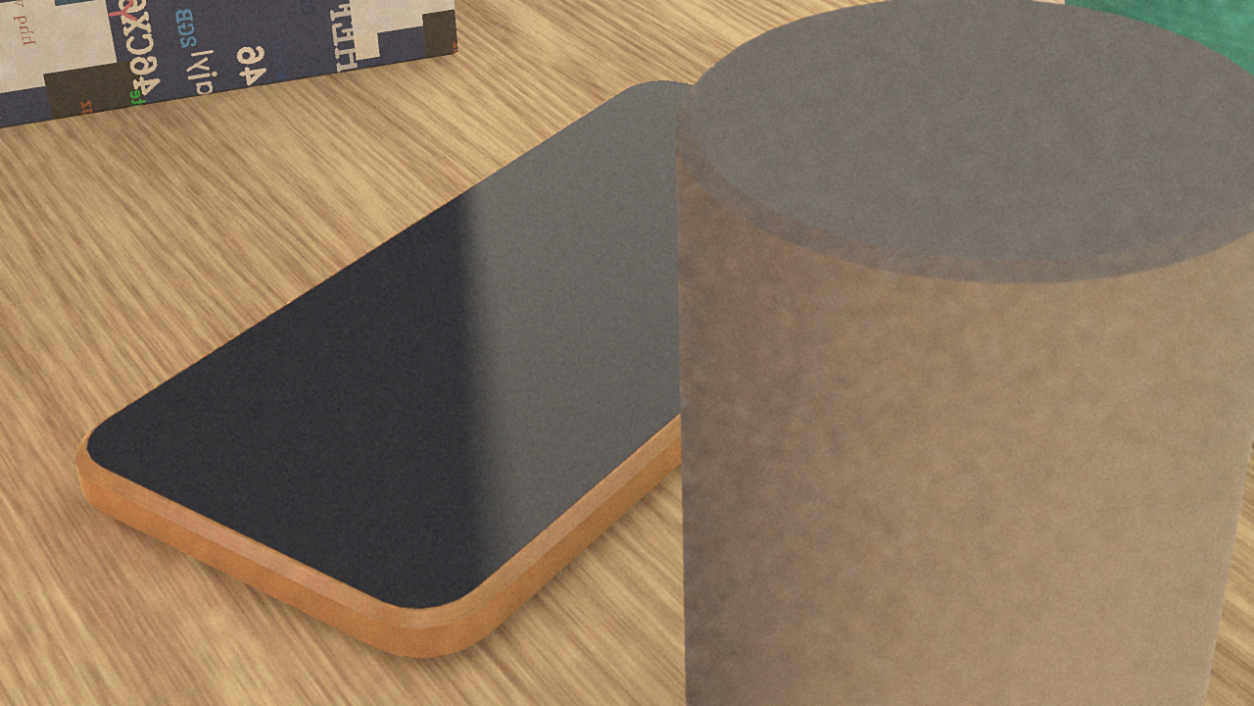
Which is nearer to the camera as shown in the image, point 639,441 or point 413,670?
point 413,670

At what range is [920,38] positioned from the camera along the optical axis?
199 mm

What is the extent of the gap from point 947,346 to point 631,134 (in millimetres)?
198

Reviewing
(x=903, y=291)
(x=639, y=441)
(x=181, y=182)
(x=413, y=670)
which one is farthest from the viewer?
(x=181, y=182)

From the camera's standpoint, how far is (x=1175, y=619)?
0.619ft

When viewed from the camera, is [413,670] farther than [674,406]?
No

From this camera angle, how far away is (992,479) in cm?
17.1

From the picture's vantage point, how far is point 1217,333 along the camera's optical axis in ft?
0.558

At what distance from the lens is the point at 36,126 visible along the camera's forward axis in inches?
15.18

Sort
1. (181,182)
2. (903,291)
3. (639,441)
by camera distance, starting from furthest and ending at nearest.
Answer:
(181,182)
(639,441)
(903,291)

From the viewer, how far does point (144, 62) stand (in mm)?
387

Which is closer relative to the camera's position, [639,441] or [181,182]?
[639,441]

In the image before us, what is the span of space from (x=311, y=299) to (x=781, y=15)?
15.5 cm

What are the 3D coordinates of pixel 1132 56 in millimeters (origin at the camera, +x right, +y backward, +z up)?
(51, -194, 30)

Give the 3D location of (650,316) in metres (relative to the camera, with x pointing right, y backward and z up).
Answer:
(0.004, -0.303, 0.006)

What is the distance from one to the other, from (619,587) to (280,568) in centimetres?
4.6

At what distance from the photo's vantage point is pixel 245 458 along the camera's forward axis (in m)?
0.274

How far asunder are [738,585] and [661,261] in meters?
0.129

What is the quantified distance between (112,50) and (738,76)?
225 millimetres

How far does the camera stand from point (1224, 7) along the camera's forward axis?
25.7 centimetres

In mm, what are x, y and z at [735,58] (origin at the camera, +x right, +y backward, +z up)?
(11, -196, 30)

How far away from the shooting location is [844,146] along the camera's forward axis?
0.179 meters

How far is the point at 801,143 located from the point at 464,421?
0.112m
